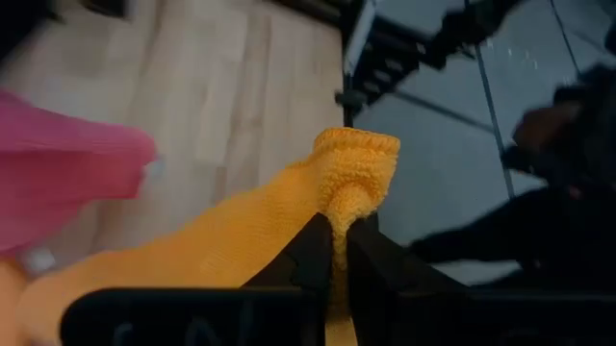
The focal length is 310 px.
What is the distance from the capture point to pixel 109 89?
406 millimetres

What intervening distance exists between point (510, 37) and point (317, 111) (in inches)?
132.77

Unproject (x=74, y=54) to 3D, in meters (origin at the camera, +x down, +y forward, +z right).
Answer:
(-0.159, 0.402, -0.308)

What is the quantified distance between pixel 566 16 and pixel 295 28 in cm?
488.8

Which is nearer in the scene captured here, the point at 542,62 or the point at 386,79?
the point at 386,79

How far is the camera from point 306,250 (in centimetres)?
7.4

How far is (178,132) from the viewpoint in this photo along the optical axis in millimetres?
427

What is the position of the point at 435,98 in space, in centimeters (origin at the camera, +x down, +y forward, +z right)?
(-52.8, 210.9, 85.0)

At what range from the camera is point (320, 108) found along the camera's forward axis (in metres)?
0.555

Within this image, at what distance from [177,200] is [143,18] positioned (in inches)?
11.30

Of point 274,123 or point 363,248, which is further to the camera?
point 274,123

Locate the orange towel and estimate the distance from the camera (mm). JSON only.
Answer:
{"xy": [343, 208], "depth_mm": 100}

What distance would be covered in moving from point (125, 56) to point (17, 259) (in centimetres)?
28.1

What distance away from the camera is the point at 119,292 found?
34mm

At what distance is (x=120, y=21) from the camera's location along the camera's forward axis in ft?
1.462

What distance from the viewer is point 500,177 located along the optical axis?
6.973ft

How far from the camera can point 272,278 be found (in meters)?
0.062

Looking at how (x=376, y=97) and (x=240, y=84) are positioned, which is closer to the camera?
(x=240, y=84)
